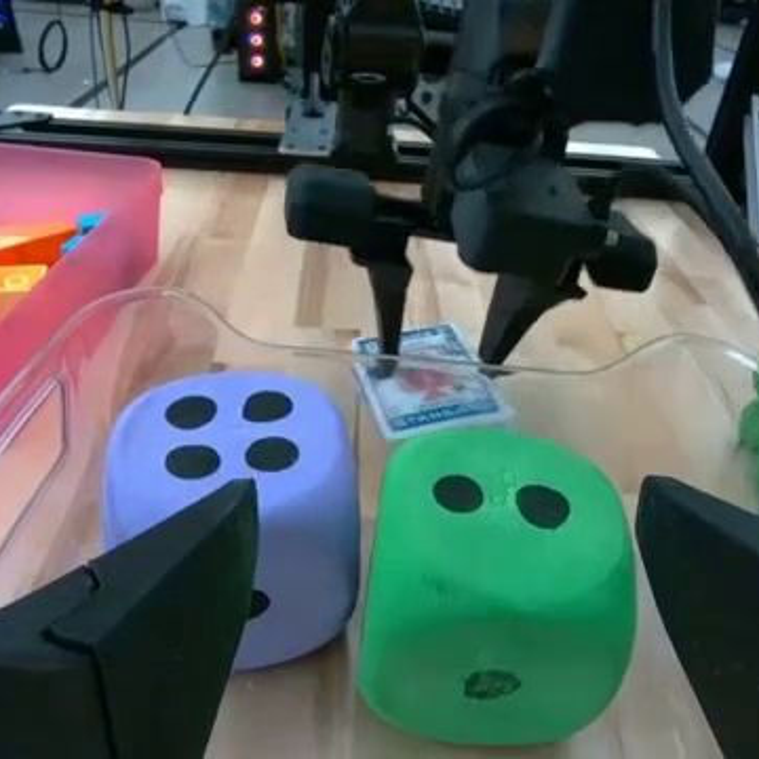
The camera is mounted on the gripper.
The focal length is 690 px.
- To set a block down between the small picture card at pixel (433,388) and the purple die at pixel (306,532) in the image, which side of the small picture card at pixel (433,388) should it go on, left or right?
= left
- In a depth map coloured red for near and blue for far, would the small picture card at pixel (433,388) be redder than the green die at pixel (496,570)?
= no
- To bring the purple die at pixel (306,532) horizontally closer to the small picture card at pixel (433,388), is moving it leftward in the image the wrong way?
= yes
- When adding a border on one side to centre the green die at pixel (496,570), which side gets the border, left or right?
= right
